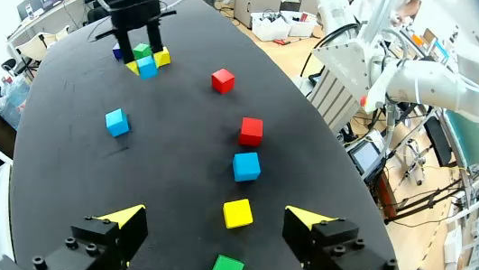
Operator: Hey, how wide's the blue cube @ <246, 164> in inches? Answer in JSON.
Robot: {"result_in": 1.3}
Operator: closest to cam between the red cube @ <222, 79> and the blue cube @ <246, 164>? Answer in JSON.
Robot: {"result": "blue cube"}
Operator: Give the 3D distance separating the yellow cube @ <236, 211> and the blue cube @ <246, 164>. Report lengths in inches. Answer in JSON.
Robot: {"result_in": 2.5}
